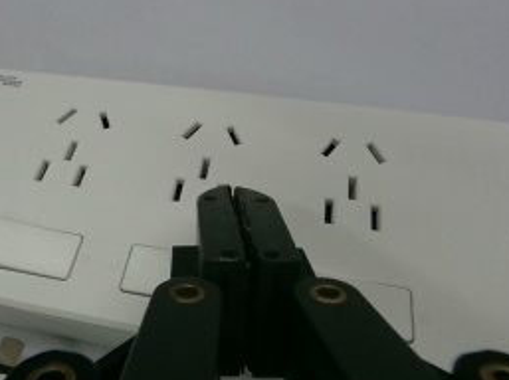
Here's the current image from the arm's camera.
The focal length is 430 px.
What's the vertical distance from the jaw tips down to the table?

3 cm

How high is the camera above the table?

13 cm

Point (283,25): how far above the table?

0 cm

